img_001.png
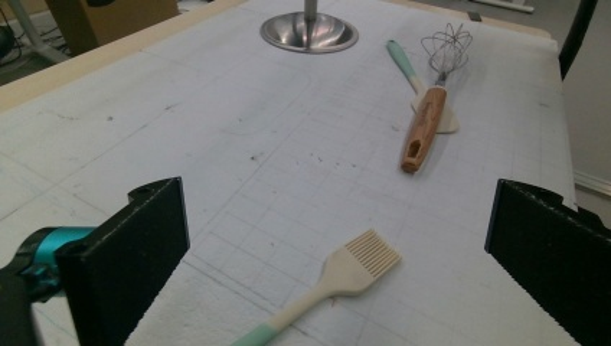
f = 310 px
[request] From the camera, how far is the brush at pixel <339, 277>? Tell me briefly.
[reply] Approximately 19.8 centimetres.
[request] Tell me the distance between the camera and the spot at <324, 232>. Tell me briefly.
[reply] Somewhere near 22.7 centimetres.
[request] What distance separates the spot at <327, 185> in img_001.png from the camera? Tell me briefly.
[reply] About 25.9 centimetres from the camera.
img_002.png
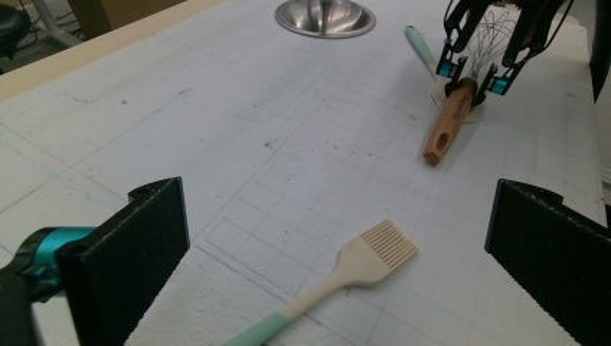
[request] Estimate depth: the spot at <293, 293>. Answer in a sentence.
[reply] I'd say 18.7 centimetres.
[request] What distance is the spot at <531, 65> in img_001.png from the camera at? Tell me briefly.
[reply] 43.8 centimetres.
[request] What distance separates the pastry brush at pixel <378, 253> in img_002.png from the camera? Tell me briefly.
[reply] Around 20.0 centimetres.
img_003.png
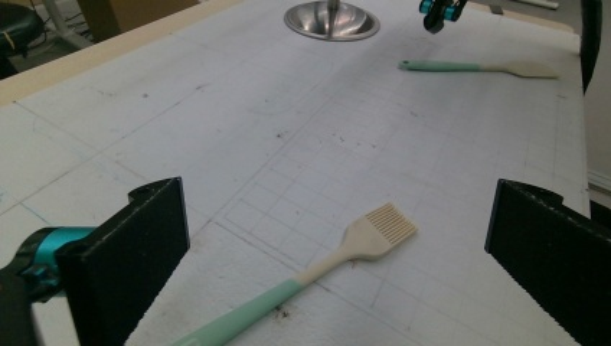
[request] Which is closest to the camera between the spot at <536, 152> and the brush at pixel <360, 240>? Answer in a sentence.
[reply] The brush at pixel <360, 240> is closest.
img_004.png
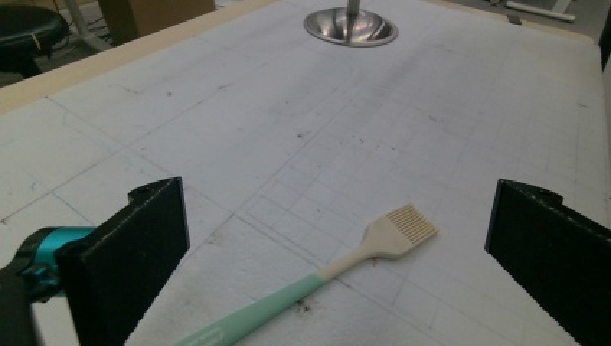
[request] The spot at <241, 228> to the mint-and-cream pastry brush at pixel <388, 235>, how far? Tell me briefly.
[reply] Around 10.4 centimetres.
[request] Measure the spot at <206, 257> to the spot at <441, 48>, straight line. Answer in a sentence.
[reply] It comes to 44.0 centimetres.
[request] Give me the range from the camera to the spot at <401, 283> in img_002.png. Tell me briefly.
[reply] 19.4 centimetres, roughly.
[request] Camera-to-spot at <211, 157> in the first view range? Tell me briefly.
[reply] 27.5 centimetres.
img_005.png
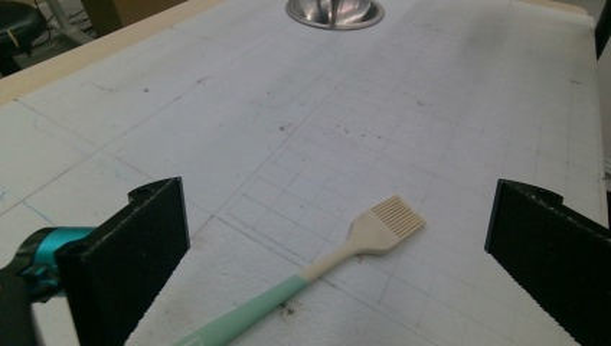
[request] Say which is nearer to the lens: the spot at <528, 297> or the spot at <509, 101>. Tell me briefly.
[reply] Closer: the spot at <528, 297>
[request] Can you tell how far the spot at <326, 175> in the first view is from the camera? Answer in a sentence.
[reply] The depth is 26.7 centimetres.
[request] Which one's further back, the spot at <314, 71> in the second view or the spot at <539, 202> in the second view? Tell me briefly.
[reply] Probably the spot at <314, 71> in the second view.
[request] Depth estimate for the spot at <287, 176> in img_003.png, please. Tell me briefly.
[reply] Approximately 26.1 centimetres.
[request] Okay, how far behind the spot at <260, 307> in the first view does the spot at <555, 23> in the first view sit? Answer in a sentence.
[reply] The spot at <555, 23> in the first view is farther by 204.1 centimetres.
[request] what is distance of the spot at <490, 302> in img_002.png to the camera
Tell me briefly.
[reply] Depth: 18.8 centimetres.
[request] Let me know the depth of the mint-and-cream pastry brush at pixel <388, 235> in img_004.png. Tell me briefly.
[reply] 21.9 centimetres or so.
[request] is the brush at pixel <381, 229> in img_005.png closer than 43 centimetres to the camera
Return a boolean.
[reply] true
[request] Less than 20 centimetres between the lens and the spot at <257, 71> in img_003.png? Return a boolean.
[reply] false
